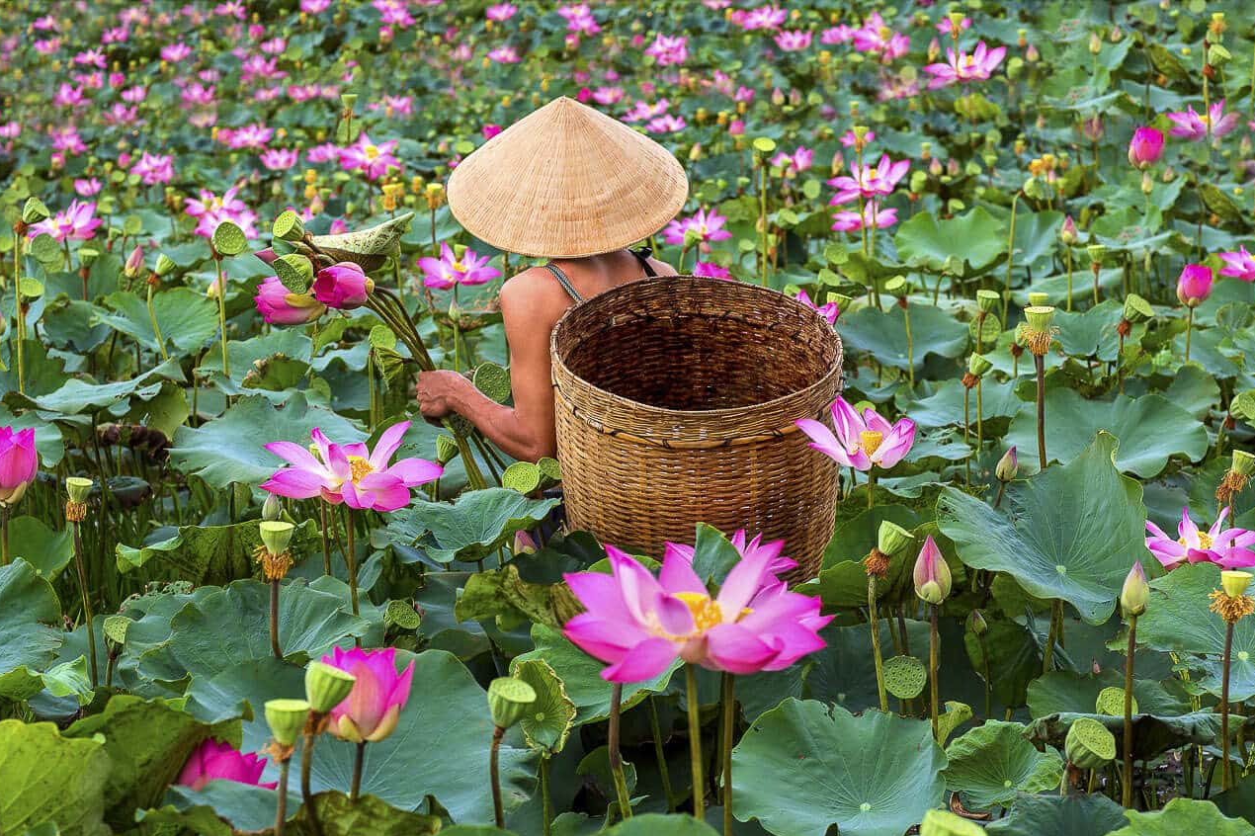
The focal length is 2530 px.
Let's figure out how wide the woven bamboo basket is.
[a] 0.15 meters
[b] 0.49 meters
[c] 0.27 meters
Answer: b
What's the distance between the basket rim at pixel 691,413 and the green lotus leaf at pixel 835,775?
[a] 1.87 meters
[b] 0.36 meters
[c] 0.62 meters
[d] 1.08 meters
Answer: c
length the basket rim please
[a] 0.77 meters
[b] 0.45 meters
[c] 0.26 meters
[d] 1.32 meters
Answer: b
How far would I have to move to get from the woven bamboo basket at pixel 697,415 to the large round lotus leaf at pixel 1058,532 in a straight line?
[a] 0.29 meters
[b] 0.56 meters
[c] 0.08 meters
[d] 0.15 meters
Answer: b
